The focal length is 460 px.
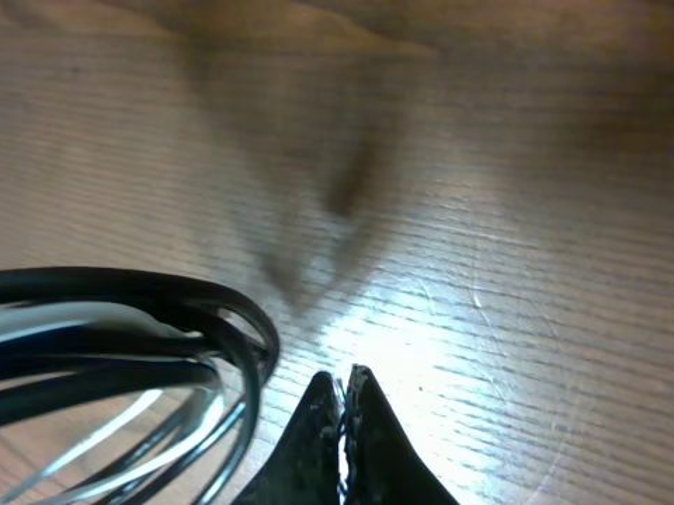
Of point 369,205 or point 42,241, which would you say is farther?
point 42,241

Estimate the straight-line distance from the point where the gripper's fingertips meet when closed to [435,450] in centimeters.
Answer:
10.4

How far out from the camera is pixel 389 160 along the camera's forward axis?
0.17m

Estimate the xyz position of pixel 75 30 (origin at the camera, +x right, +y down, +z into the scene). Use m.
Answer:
(-0.118, -0.100, 0.201)

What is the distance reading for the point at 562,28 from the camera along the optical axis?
0.14m

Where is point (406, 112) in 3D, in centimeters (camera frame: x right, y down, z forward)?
(2.4, -4.9, 15.9)

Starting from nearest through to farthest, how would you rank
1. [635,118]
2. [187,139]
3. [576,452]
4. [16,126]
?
[635,118]
[576,452]
[187,139]
[16,126]

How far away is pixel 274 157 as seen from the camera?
18.0 centimetres

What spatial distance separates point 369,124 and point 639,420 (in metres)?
0.14

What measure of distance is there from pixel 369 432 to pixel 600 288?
116mm

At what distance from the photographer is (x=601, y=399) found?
155 mm

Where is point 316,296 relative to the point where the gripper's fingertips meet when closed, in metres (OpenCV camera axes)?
(-0.007, -0.017, 0.090)

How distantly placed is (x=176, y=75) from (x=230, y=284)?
0.09 m

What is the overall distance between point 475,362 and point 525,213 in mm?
57

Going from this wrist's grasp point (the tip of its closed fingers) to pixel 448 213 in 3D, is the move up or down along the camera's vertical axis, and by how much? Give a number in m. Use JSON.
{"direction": "up", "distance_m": 0.048}

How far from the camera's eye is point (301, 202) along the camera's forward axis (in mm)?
179

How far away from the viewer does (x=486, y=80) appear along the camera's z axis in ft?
0.49

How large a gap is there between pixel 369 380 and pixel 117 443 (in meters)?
0.22

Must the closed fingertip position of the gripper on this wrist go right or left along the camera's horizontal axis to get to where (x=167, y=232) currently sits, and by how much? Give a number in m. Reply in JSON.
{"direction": "left", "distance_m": 0.075}

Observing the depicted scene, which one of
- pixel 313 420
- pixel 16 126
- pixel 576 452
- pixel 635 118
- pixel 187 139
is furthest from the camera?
pixel 16 126

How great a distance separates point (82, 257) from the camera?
227mm

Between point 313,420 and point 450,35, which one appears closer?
point 313,420

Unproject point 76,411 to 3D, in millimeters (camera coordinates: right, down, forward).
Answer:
(-146, 89, 251)

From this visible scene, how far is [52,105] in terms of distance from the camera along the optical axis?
214 mm

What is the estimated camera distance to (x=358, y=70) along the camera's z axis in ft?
0.53

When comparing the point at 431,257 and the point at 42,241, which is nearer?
the point at 431,257

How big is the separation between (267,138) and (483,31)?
86mm
